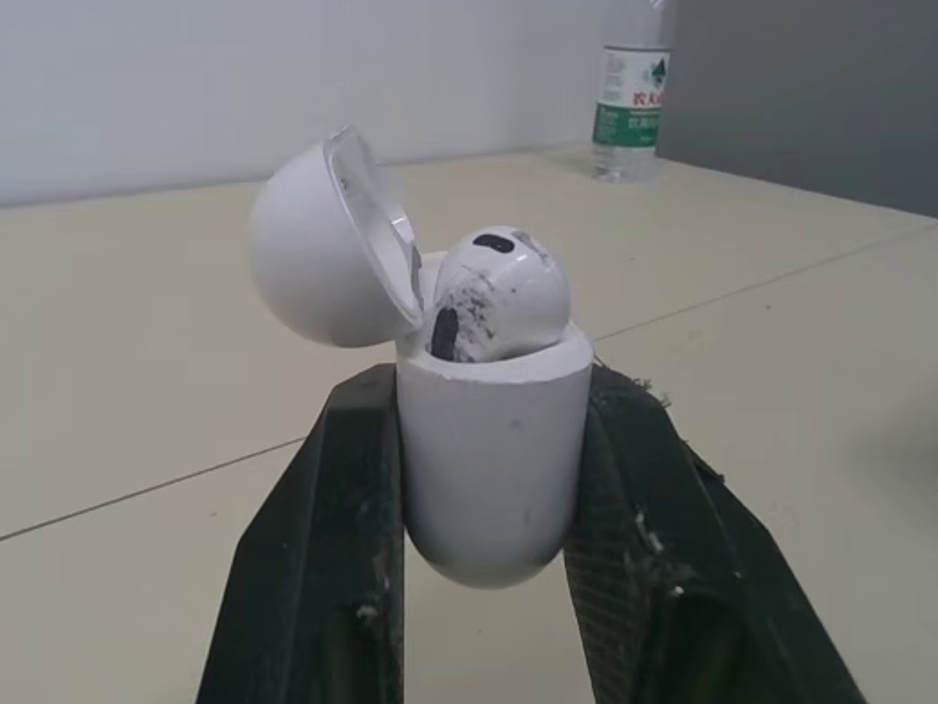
### The earbud @ <500, 289> — how wide is it in reality?
Something like 1.4 cm.

